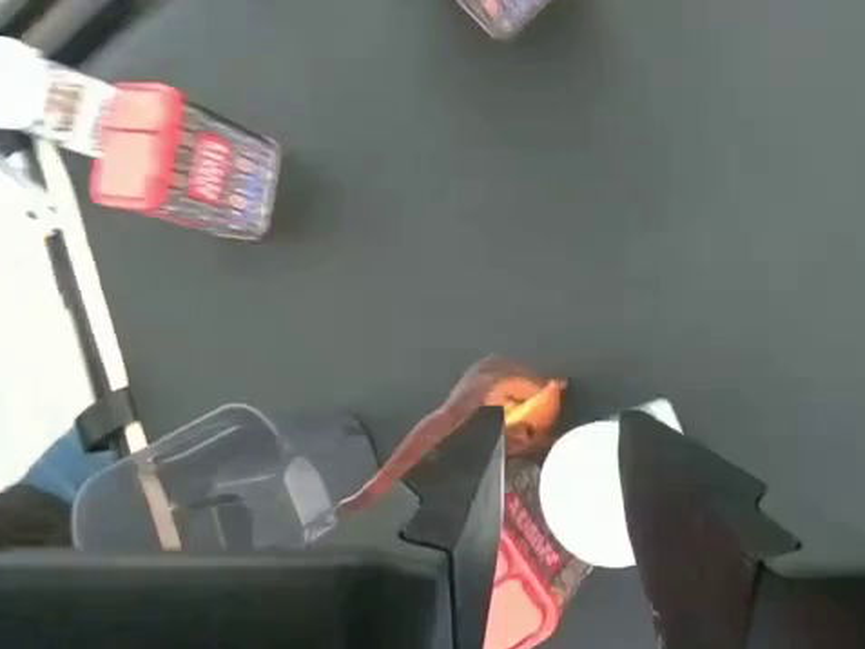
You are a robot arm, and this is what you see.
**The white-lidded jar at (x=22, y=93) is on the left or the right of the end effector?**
left

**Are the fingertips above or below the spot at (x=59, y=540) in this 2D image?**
above

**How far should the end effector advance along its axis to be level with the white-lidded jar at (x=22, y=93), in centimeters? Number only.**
23.7

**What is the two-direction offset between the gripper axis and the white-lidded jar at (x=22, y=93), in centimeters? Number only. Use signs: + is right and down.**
[-26.9, -6.4]

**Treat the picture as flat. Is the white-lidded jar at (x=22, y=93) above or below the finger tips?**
above

